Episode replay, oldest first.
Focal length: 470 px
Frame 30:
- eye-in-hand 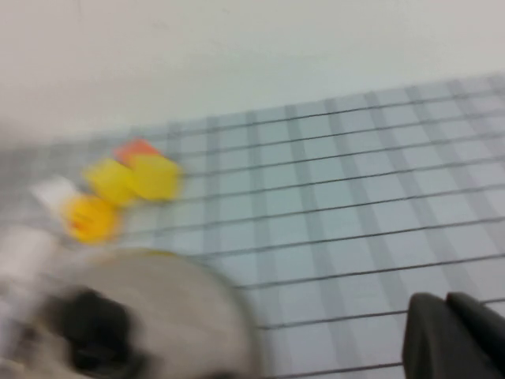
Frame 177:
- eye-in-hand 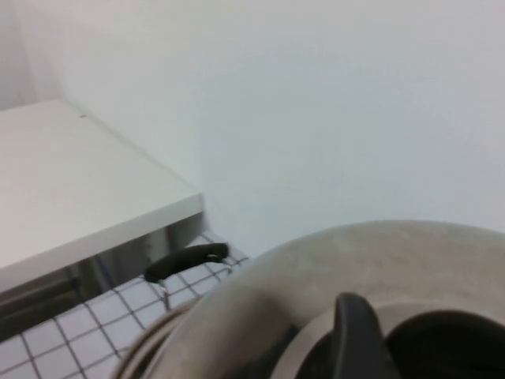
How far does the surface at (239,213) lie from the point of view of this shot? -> approx. 62.5 centimetres
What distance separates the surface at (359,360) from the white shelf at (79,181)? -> approx. 69.4 centimetres
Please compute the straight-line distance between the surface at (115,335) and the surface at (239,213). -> approx. 21.4 centimetres
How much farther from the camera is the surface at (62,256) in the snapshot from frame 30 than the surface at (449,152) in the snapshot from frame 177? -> 12.9 centimetres
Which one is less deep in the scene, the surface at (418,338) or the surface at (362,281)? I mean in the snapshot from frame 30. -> the surface at (418,338)
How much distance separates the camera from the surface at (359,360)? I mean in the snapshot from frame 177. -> approx. 8.2 centimetres
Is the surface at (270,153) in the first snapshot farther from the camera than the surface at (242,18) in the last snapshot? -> yep
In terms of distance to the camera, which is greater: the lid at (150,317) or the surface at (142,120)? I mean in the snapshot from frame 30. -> the surface at (142,120)
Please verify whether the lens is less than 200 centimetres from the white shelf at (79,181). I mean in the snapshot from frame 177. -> yep
